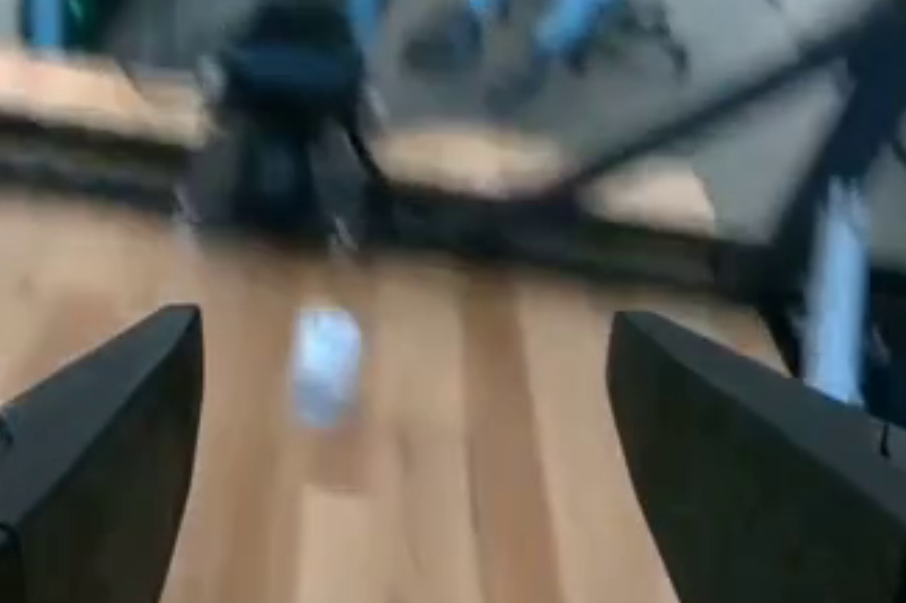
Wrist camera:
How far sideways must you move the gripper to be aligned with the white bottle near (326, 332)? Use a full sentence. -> The lateral move that lines the hand up with the white bottle near (326, 332) is 0.8in left.
